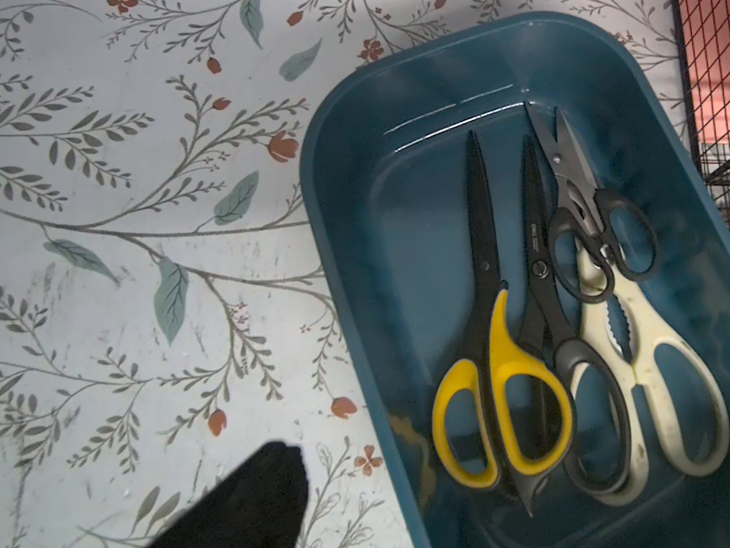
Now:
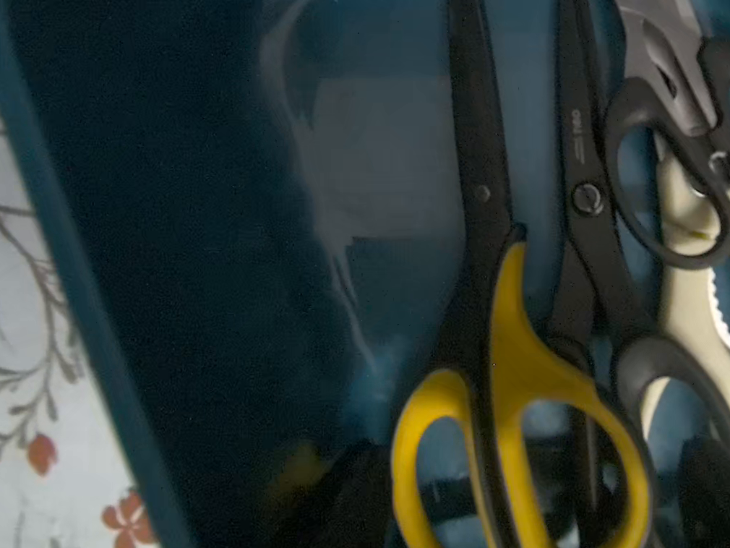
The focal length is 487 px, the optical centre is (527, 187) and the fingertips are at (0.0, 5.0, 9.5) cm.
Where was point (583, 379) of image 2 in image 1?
[539, 361]
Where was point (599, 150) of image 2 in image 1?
[545, 244]
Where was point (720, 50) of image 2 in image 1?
[604, 194]
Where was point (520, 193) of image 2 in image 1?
[504, 266]
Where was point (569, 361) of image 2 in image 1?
[531, 353]
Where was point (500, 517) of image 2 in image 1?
[494, 439]
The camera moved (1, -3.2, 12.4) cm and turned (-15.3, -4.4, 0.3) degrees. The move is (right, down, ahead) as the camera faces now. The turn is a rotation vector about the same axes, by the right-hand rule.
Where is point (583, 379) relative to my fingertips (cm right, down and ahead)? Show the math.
Match in image 1: (539, 361)
Lens distortion: small
Corrected for the turn = (539, 361) rotated by (15.3, 4.4, -0.3) degrees = (576, 224)
Parallax in y = 224 − 379 = -155 px
Pixels from centre = 224 − 187 = 37 px
Depth = (focal length × move down − pixels from centre × move ahead) ÷ parallax = (487 × (-3.2) − 37 × 12.4) ÷ (-155) = (-1558.4 − 458.8) ÷ (-155) = -2017.2 ÷ (-155) = 13.0 cm
Right of the camera ≈ 1.5 cm
Down from the camera ≈ 4.8 cm
From the fingertips = (right, down, depth) − fingertips = (1.5, 4.8, 13.0) − (0.0, 5.0, 9.5) = (1.5, -0.2, 3.5) cm
If I closed now, would that point be between the fingertips? no
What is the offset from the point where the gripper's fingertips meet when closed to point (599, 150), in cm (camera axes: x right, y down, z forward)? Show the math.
Match in image 1: (545, 244)
Lens distortion: small, but non-square pixels can throw off triangulation
Depth by eye ≈ 13.9 cm
Right of the camera = (x − centre x) × depth ÷ focal length = (599 − 527) × 13.9 ÷ 487 = 2.1 cm
Down from the camera = (y − centre y) × depth ÷ focal length = (150 − 187) × 13.9 ÷ 487 = -1.1 cm
From the fingertips = (right, down, depth) − fingertips = (2.1, -1.1, 13.9) − (0.0, 5.0, 9.5) = (2.1, -6.1, 4.4) cm
If I closed now, would that point be between the fingertips? no
